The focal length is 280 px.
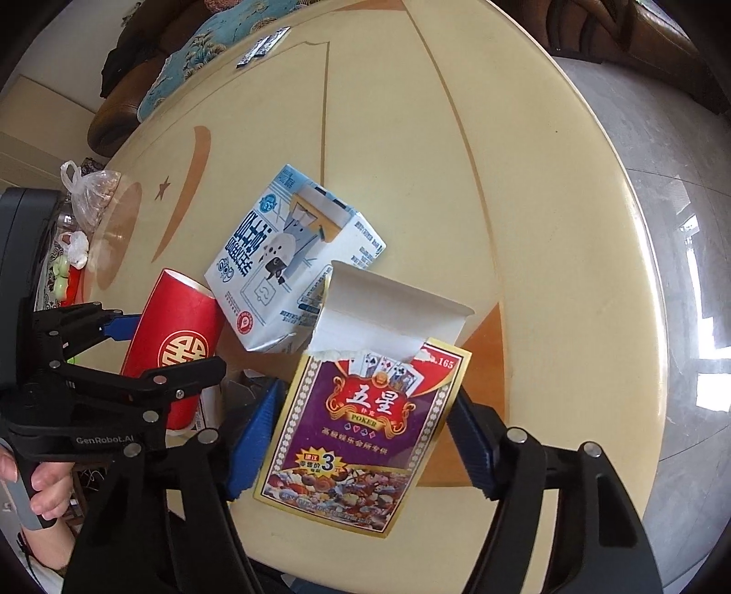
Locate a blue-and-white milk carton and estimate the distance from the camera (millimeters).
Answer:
(283,255), 127 millimeters

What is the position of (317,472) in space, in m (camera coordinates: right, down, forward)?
(-0.017, 0.062, 0.092)

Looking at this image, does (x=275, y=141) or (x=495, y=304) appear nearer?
(x=495, y=304)

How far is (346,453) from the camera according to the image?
0.094 metres

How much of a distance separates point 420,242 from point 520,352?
3.15 inches

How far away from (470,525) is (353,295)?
0.146 m

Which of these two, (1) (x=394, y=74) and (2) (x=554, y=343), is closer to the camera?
(2) (x=554, y=343)

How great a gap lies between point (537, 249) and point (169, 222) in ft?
1.122

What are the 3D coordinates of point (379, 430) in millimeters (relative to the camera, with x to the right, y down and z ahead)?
(7, 44, 95)

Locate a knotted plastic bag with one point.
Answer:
[92,191]

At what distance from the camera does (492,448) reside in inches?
2.74

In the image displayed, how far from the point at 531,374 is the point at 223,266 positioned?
0.175 meters

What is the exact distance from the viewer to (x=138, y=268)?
26.9cm

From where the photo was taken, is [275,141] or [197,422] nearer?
[197,422]

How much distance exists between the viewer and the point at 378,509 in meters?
0.090

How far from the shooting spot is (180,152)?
10.98 inches

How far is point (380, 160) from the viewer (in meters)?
0.167

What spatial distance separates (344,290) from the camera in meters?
0.109

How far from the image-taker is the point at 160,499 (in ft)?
0.171

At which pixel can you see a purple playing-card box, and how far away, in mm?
[361, 424], 96 mm
